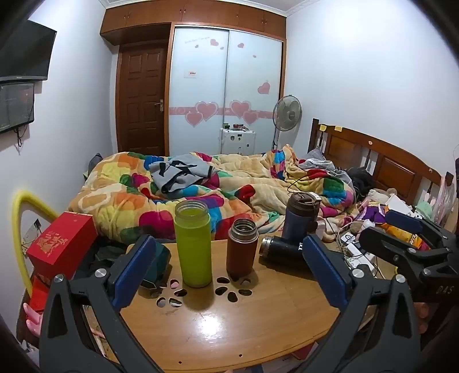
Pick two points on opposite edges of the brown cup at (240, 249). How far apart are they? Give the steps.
True span ≈ 5.9 cm
Opposite edges: (226, 248), (256, 251)
Span in the image = √((256 − 226)² + (251 − 248)²) = 30 px
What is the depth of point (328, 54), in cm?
124.4
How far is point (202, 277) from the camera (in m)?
0.31
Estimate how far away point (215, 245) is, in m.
0.46
